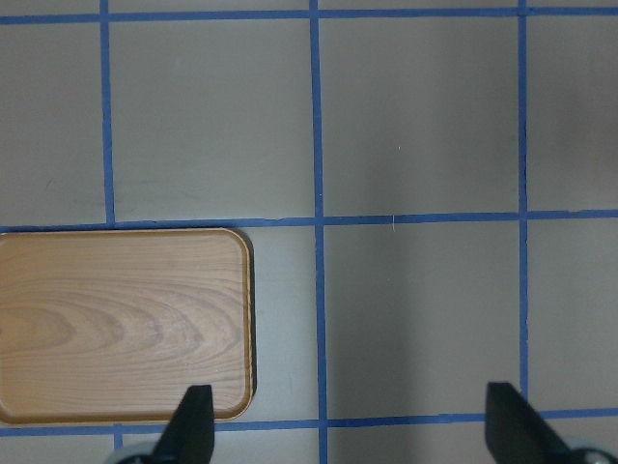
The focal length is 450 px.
How far are the spot at pixel <187, 60> and the spot at pixel <253, 260> from each other in centimetres?
24.6cm.
Checking: how far is the spot at pixel <415, 420> from my camera right now in centimetres?
53.6cm.
Tell me the distance between the spot at pixel <139, 425> and the spot at pixel <415, 420>. [centimetres]
33.0cm.
Say the depth of the spot at pixel <253, 260>. [centimetres]
52.8cm.
Depth of the spot at pixel <195, 403> from the viewer in centimetres?
13.4cm.
Could you estimate how far the spot at pixel <148, 62> is from the camera in centimetres?
52.0cm.
